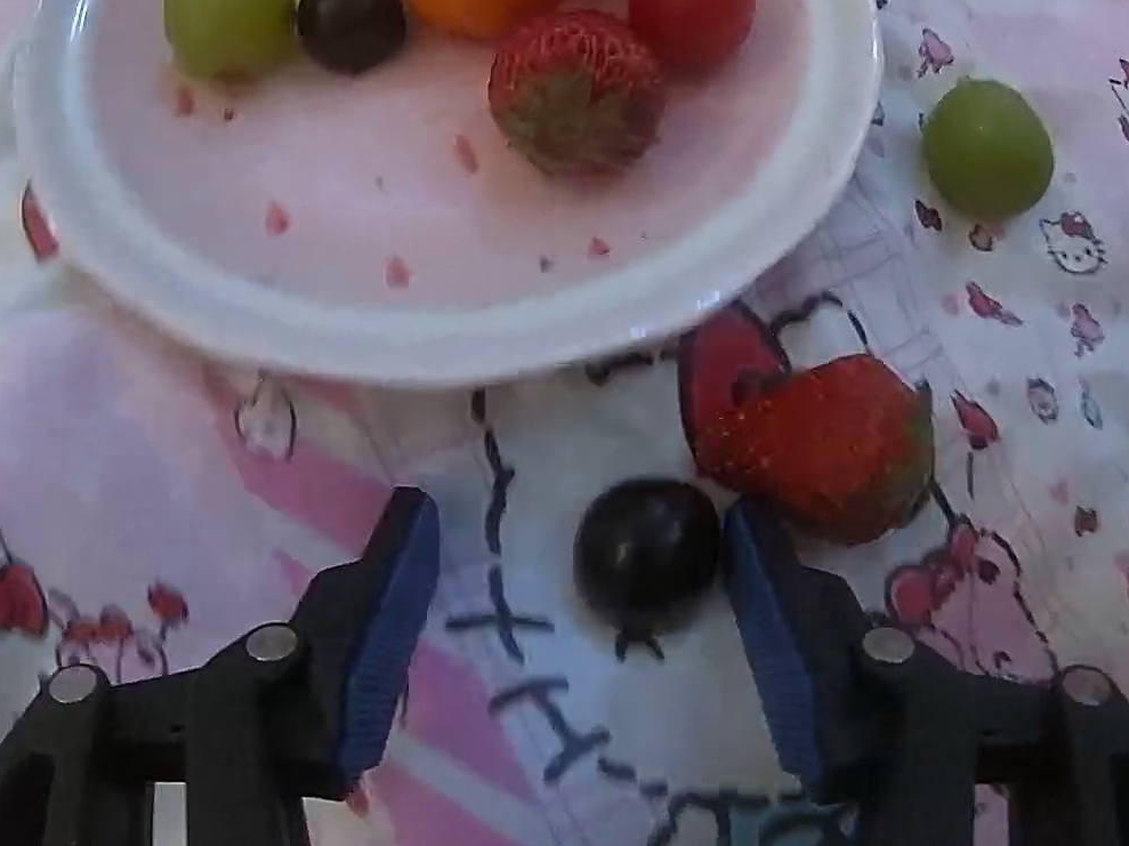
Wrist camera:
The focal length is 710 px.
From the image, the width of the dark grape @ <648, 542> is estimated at 27 mm.
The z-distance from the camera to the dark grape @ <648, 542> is 109 mm.
